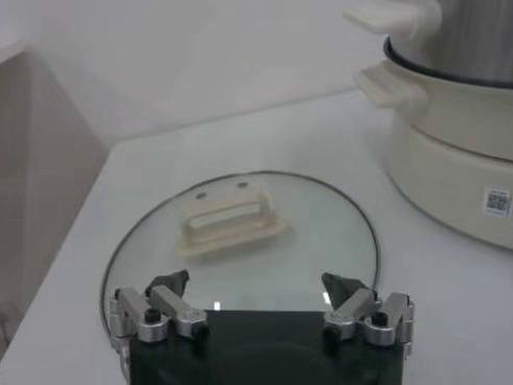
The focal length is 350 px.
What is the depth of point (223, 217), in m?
0.334
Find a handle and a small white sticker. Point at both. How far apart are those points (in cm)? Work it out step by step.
Handle: at (407, 19), depth ≈ 24.0 cm
Small white sticker: at (496, 196), depth ≈ 26.6 cm
Difference in the image plane ≈ 14.9 cm
Depth difference = 26.6 − 24.0 = 2.6 cm
Total distance = √(difference in the image plane² + depth difference²) = √(14.9² + 2.6²) = 15.1 cm
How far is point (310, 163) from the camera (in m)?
0.463
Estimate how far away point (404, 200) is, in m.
0.370
